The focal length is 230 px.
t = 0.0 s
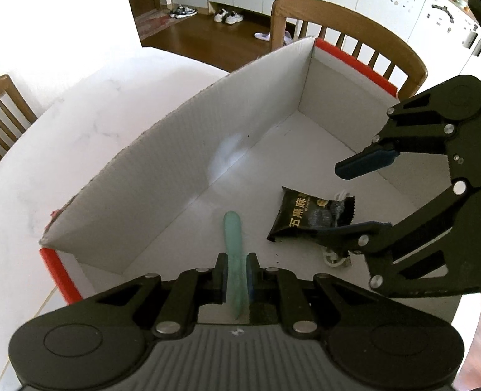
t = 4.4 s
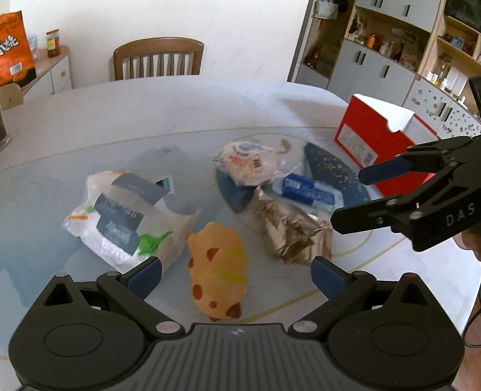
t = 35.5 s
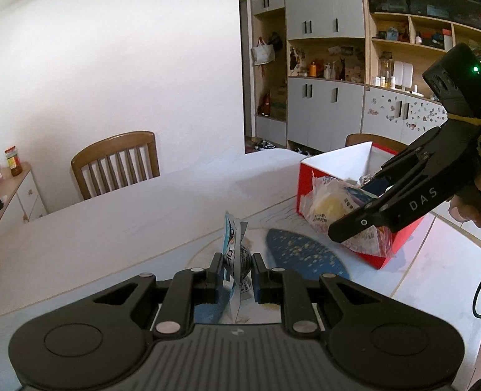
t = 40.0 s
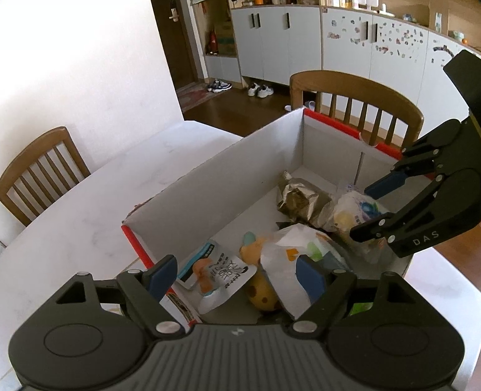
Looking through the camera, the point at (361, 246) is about 8.5 inches away.
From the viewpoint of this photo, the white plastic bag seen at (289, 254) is 7.6 inches away.
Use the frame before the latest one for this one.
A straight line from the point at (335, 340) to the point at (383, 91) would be 85.2 inches long.
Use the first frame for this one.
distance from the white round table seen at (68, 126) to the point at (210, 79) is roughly 9.1 inches
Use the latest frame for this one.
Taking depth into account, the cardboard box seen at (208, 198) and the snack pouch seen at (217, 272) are 3.3 inches apart.
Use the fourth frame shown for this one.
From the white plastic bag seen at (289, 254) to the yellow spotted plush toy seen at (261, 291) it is 1.8 inches.
